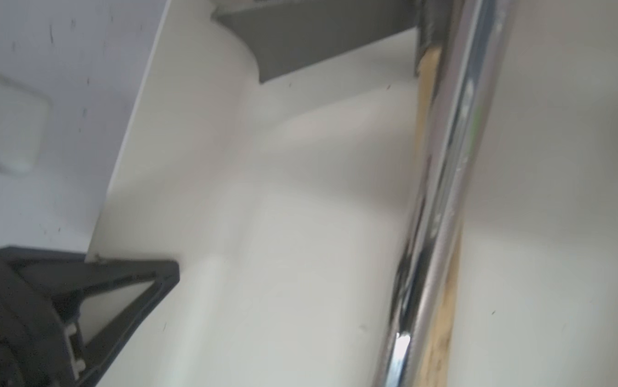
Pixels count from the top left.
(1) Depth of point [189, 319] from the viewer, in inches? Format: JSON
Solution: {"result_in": 8.1}
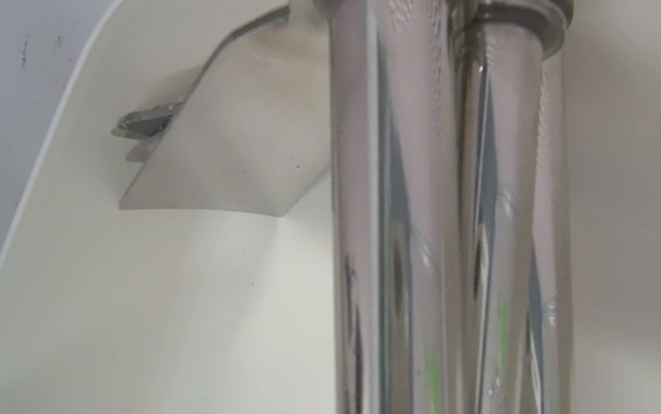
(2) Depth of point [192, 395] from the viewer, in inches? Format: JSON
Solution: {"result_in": 8.2}
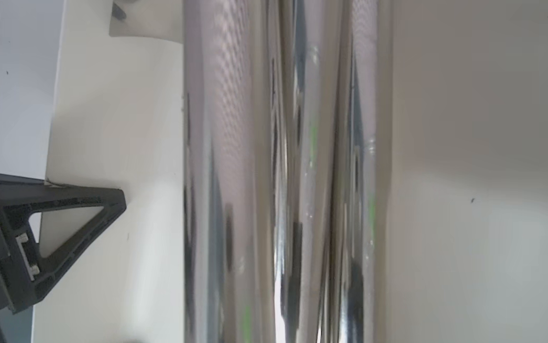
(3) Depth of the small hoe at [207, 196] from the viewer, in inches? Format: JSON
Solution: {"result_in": 2.9}
